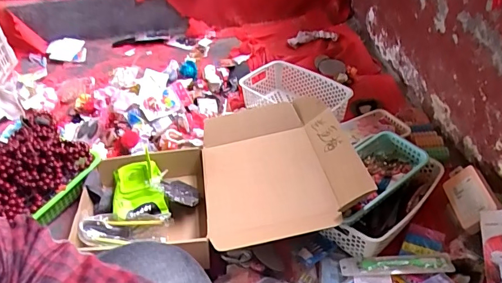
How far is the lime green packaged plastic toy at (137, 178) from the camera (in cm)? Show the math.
Endpoints: (146, 146), (146, 213)
True span ~ 15.4 cm
Span in pixels = 213 - 146 = 67 px
Focal length ~ 420 px
Distance = focal length * true span / span in pixels = 420 * 15.4 / 67 = 96.5 cm
